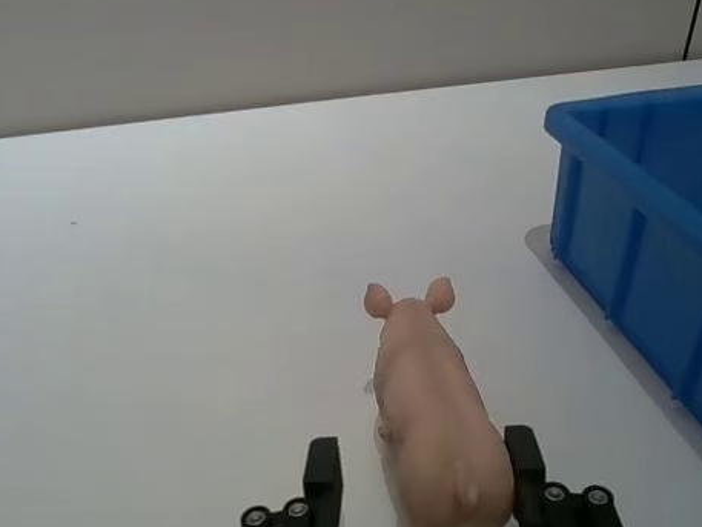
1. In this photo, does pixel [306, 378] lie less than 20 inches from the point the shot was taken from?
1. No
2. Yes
2
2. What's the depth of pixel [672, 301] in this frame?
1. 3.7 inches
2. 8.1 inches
2
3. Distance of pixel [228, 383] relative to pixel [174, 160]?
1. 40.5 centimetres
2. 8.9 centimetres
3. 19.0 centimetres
3
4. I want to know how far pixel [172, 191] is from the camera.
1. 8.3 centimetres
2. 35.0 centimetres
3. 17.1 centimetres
2
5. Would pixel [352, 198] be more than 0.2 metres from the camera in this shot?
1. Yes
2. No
1
